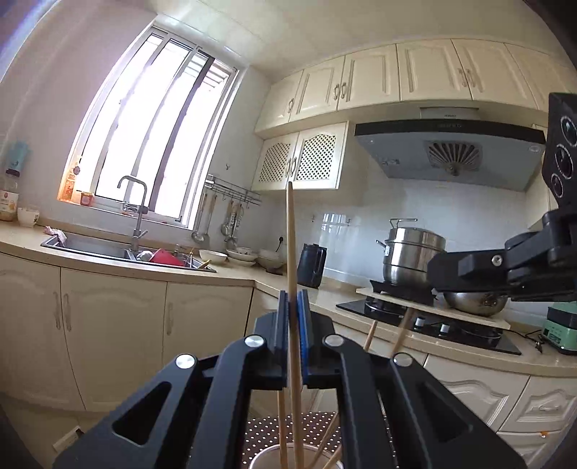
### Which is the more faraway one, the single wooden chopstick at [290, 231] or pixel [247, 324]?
The more distant is pixel [247, 324].

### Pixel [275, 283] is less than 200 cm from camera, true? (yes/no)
Yes

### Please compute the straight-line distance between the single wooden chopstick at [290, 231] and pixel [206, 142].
roughly 150 cm

